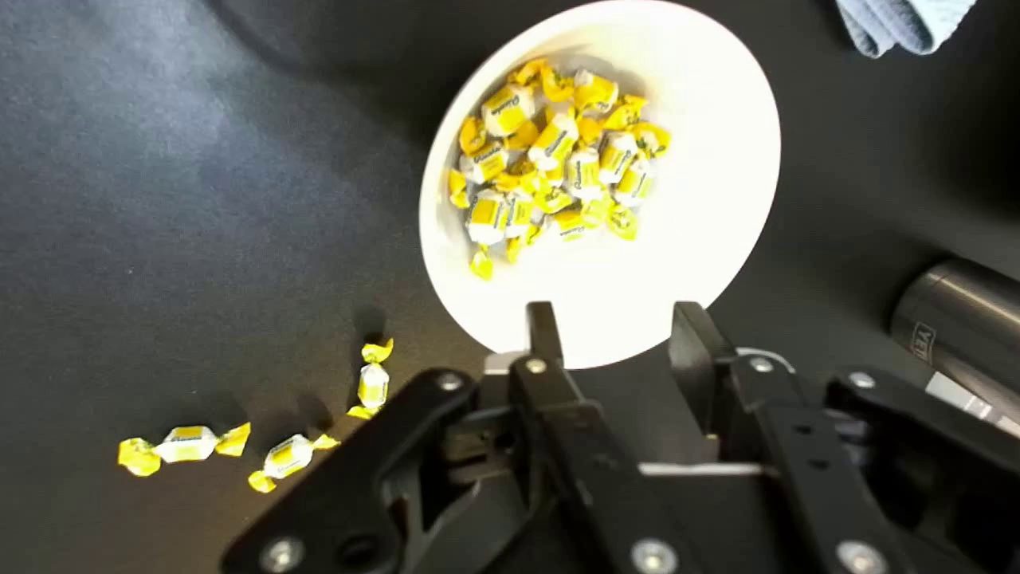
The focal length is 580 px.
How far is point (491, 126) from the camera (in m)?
0.27
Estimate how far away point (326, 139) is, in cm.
26.9
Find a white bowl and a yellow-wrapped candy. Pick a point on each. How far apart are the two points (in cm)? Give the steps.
White bowl: pixel (610, 280), depth ≈ 31.4 cm
Yellow-wrapped candy: pixel (649, 134), depth ≈ 29.7 cm
Gap across the image ≈ 7.6 cm
Depth gap = 31.4 - 29.7 = 1.7 cm
Straight-line distance = √(gap across the image² + depth gap²) = √(7.6² + 1.7²) = 7.8 cm
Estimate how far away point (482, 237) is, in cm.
29.2
